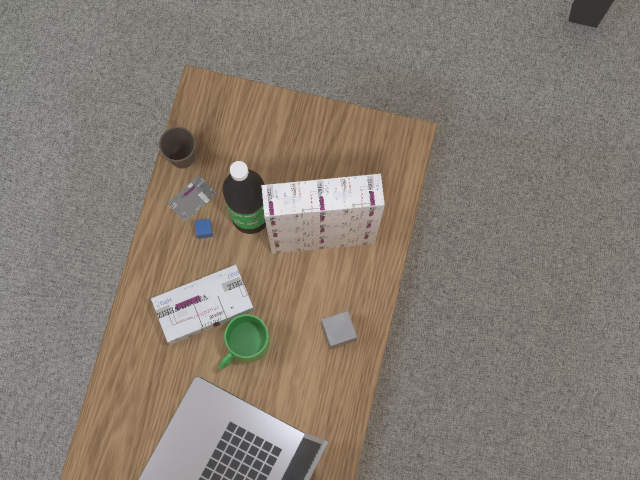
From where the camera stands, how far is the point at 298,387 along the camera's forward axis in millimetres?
1823

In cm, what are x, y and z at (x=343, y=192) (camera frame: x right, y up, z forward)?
(4.0, 8.0, 161.3)

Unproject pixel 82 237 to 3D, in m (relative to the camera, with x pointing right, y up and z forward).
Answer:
(-0.651, 0.007, 2.623)

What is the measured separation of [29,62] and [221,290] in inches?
50.18

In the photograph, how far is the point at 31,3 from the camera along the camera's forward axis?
9.138 feet

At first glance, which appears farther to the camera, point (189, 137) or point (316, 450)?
point (189, 137)

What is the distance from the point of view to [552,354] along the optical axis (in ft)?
8.380

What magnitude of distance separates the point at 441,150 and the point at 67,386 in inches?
47.41

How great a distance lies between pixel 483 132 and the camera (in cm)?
269.9

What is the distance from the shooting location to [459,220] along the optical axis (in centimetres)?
263.9

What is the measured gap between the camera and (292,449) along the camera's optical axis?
1784 mm

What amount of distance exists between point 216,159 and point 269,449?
1.912 ft

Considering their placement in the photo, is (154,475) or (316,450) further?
(154,475)

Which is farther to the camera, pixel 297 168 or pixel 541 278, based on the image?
pixel 541 278

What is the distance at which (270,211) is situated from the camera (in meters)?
1.605

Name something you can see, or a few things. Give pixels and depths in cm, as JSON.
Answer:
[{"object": "block", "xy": [339, 330], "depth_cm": 179.5}, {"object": "cube", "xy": [203, 228], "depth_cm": 186.4}]

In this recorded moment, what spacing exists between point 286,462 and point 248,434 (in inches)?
3.46

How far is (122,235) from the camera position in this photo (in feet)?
8.613
